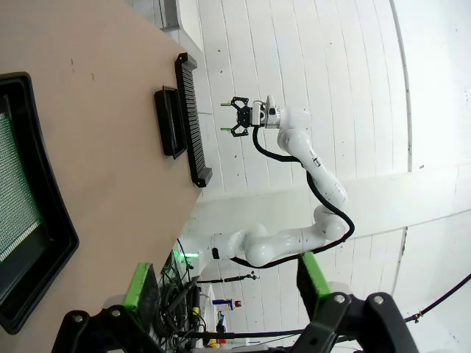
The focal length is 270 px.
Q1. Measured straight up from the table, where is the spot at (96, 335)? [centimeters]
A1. Measured up from the table, the spot at (96, 335) is at 15.9 centimeters.

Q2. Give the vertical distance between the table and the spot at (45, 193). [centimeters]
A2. Relative to the table, the height of the spot at (45, 193) is 1.7 centimeters.

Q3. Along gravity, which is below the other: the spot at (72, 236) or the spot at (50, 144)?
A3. The one that's lower is the spot at (50, 144).

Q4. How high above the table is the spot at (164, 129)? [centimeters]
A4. Relative to the table, the height of the spot at (164, 129) is 1.6 centimeters.

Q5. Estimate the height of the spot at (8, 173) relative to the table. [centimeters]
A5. Relative to the table, the height of the spot at (8, 173) is 0.0 centimeters.

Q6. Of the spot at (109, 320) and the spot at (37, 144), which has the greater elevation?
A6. The one that's higher is the spot at (109, 320).

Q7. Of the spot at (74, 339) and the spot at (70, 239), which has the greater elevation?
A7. Of the spot at (74, 339) and the spot at (70, 239), the spot at (74, 339) is higher.

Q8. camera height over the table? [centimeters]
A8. The camera is 22.4 centimeters above the table.

